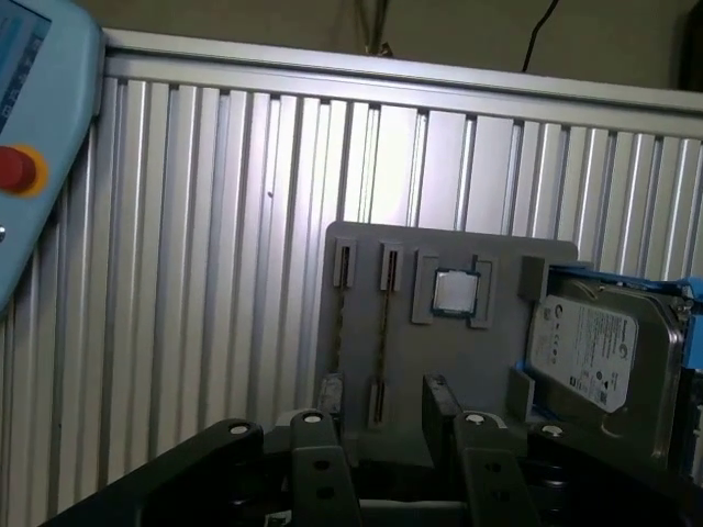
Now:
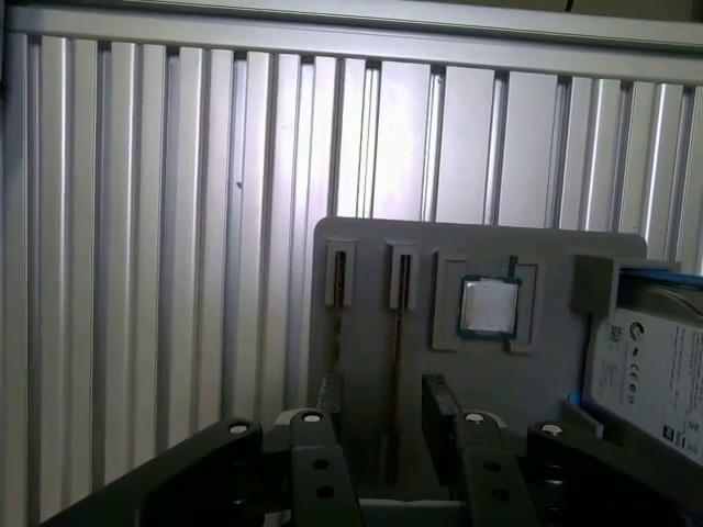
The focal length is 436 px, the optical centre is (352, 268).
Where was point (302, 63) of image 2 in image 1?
[321, 104]
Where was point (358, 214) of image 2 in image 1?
[359, 219]
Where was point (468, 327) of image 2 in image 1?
[439, 307]
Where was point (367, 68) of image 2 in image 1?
[370, 110]
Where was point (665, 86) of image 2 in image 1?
[594, 130]
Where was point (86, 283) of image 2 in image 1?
[152, 265]
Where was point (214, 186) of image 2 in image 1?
[252, 195]
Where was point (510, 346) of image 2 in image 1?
[470, 322]
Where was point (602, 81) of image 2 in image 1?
[547, 125]
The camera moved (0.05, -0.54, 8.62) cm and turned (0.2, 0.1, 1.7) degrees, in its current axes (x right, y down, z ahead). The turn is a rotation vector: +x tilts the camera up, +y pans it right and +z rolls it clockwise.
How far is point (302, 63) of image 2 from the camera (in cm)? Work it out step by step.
In image 1: (321, 104)
Lens distortion: small
With the camera's turn undone = (321, 104) rotated by (-0.2, -0.1, -1.7) degrees = (315, 107)
Shift in y = 107 - 63 = 44 px
Pixels from centre = 107 - 268 = -161 px
Depth = (focal length × move down - pixels from centre × move ahead) / shift = (436 × (-0.54) - (-161) × 8.62) / 44 = (-235.44 - (-1387.82)) / 44 = 1152.38 / 44 = 26.2 cm
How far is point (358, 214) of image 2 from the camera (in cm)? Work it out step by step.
In image 1: (359, 219)
Lens distortion: small
With the camera's turn undone = (359, 219) rotated by (-0.2, -0.1, -1.7) degrees = (357, 220)
Shift in y = 220 - 214 = 6 px, too small to triangulate
Depth ≈ 26.5 cm
